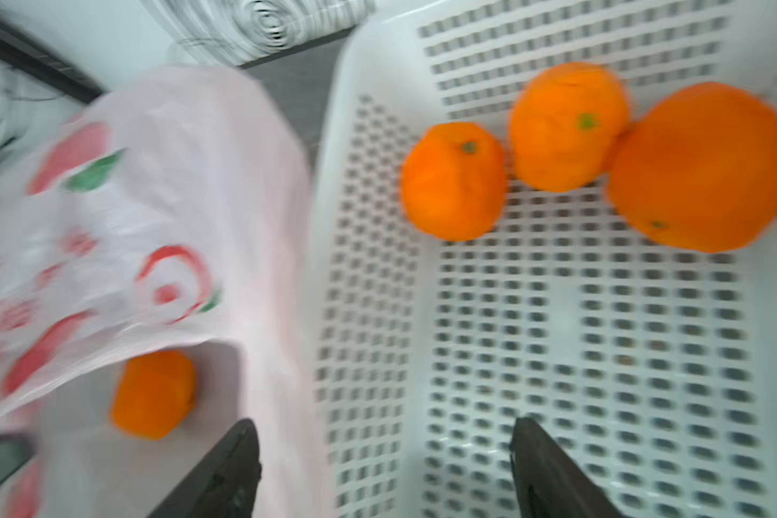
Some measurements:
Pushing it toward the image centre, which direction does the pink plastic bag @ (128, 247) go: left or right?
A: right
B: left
A
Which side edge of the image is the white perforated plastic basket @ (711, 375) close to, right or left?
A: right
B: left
A
